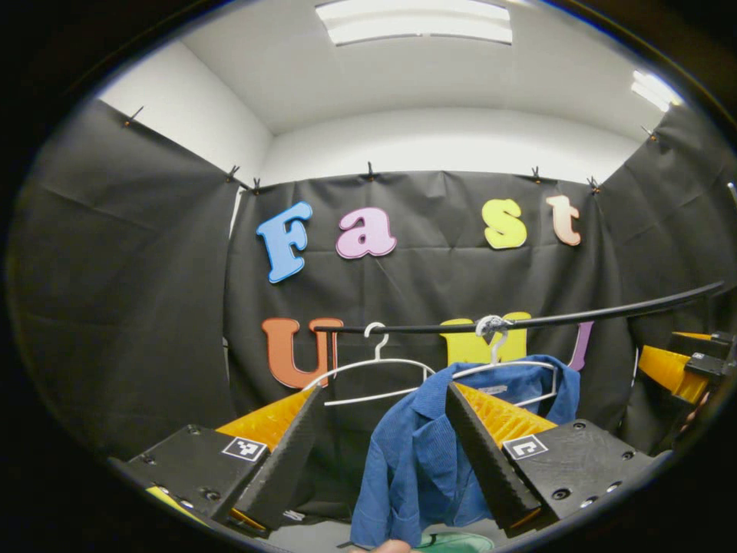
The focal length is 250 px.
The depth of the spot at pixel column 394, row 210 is 895 millimeters.
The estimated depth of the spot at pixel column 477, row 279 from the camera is 773 millimeters.
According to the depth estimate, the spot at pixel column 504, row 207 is 822 millimeters from the camera.
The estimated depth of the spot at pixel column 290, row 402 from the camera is 118 millimeters.
